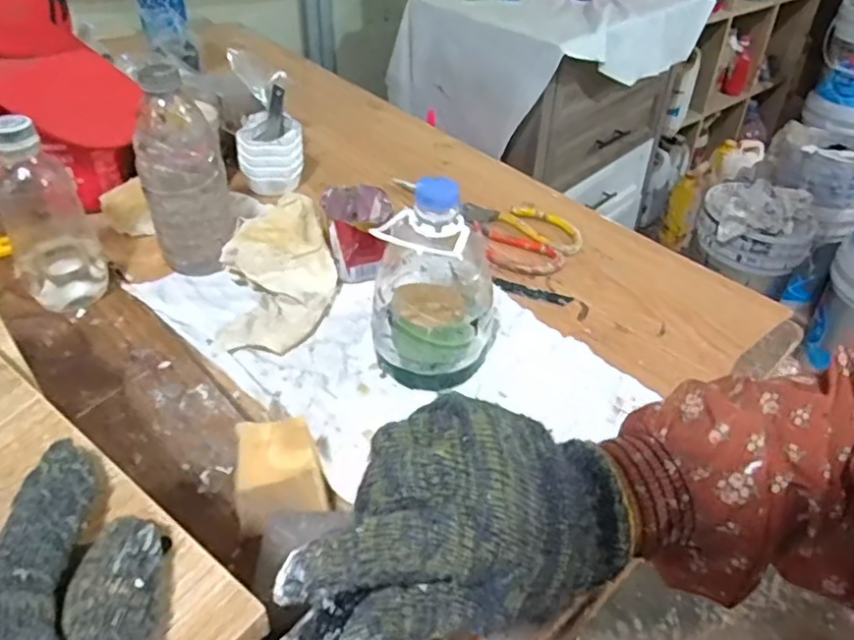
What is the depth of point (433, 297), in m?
0.482
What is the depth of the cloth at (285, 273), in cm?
58.4
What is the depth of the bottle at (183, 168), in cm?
58.6
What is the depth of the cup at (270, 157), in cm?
75.2
